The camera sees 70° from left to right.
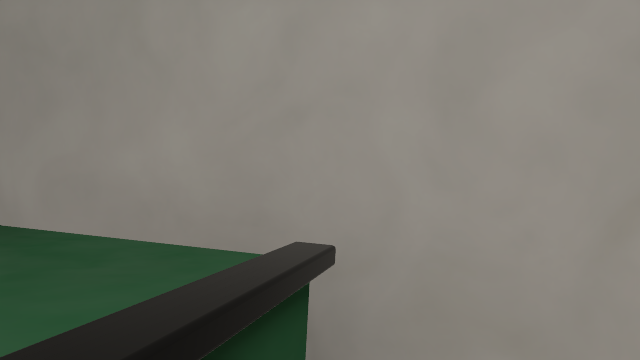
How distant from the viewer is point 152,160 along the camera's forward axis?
1.32m

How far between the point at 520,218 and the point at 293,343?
0.95 m

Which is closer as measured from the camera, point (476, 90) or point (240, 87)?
point (476, 90)

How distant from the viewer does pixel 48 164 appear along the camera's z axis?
1428mm

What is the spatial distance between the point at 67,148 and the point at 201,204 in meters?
0.49

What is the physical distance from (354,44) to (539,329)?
2.638ft

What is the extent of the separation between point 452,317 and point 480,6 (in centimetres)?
73.7

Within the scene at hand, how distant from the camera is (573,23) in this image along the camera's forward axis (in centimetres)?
101.5

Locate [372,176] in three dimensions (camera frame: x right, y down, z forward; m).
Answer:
(0.131, -0.009, 1.141)

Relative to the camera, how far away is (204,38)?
1.27m

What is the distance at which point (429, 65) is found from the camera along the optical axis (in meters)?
1.10

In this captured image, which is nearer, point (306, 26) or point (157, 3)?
point (306, 26)

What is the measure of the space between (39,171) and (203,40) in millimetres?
685

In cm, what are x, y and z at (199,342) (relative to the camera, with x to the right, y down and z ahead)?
(-3.0, 4.0, 11.3)

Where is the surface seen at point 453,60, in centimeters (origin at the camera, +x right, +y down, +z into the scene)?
(31.8, -28.4, 108.7)

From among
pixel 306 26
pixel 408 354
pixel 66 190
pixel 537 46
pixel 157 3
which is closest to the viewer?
pixel 537 46

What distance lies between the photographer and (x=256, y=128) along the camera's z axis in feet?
4.04

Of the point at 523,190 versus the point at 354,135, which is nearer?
the point at 523,190

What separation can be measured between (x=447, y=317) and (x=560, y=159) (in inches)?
17.59

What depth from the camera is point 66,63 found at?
1.41m

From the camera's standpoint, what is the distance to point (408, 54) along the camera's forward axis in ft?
3.66

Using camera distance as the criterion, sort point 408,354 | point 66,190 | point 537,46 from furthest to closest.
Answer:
1. point 66,190
2. point 408,354
3. point 537,46

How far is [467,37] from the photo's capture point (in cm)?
107.8
